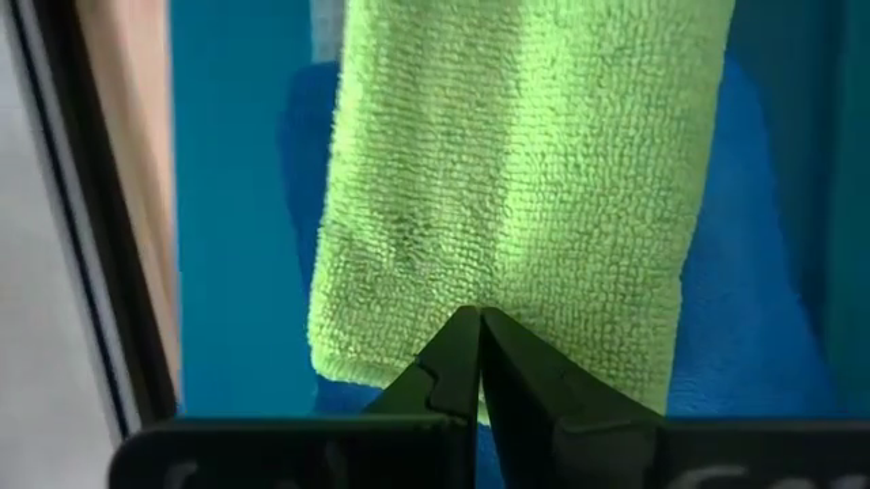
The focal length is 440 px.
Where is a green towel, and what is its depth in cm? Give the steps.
Position in the image: (524, 116)
Endpoints: (331, 165), (696, 211)
Span in the image = √((696 - 331)² + (211 - 165)²) = 368 px
Physical span ≈ 8.7 cm
Distance from the camera = focal length × physical span / span in the image = 440 × 8.7 / 368 = 10.4 cm
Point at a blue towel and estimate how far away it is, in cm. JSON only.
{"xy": [751, 372], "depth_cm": 12.5}
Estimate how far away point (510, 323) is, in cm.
9.3
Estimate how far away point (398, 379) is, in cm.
6.8
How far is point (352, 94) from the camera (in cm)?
10.6
